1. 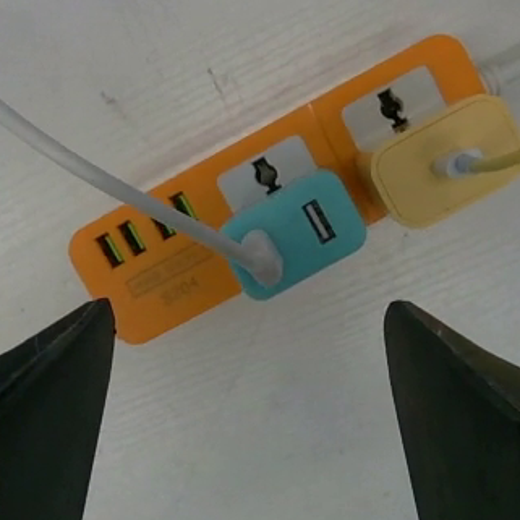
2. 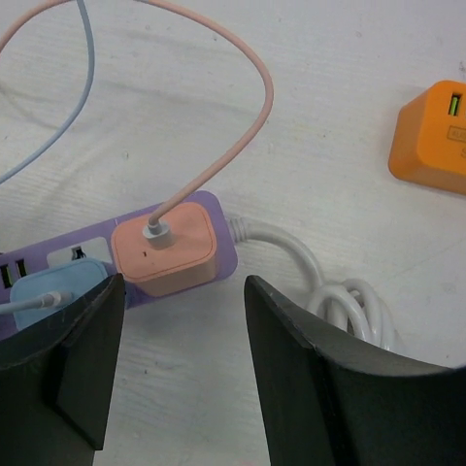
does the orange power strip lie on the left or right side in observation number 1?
Left.
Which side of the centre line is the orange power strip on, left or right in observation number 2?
Right.
